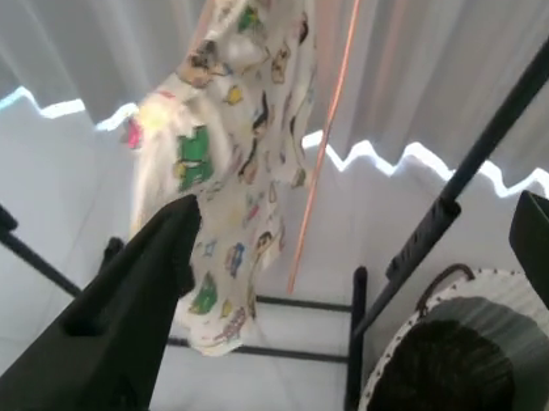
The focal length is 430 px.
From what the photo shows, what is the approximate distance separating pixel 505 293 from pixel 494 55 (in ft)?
1.87

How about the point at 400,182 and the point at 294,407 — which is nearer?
the point at 294,407

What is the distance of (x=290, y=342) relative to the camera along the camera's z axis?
1.15 m

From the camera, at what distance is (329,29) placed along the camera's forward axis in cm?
101.1

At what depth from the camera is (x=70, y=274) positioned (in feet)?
4.07

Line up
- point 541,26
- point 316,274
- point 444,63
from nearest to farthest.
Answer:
point 541,26 < point 444,63 < point 316,274

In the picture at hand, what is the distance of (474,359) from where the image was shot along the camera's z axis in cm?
104.8

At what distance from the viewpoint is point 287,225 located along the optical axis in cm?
130.8

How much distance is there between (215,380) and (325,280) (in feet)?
1.31

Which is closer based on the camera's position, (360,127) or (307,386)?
(307,386)

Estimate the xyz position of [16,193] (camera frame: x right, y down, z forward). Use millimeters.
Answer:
(-759, -36, 1354)

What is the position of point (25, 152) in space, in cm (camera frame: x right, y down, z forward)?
(-76.5, -16.4, 141.6)

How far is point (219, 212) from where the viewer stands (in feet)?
1.35

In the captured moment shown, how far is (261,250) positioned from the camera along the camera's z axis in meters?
0.58

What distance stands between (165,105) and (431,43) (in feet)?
2.91

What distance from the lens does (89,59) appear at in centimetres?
123.9

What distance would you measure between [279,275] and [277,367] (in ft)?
0.84

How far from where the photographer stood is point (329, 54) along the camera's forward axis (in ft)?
3.54

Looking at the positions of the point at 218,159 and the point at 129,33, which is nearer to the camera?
the point at 218,159

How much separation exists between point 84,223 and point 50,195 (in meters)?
0.14

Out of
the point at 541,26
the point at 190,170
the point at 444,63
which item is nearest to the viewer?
the point at 190,170

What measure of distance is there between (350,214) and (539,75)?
3.309ft

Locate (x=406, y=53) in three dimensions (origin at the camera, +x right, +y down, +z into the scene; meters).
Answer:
(0.323, -0.372, 1.012)
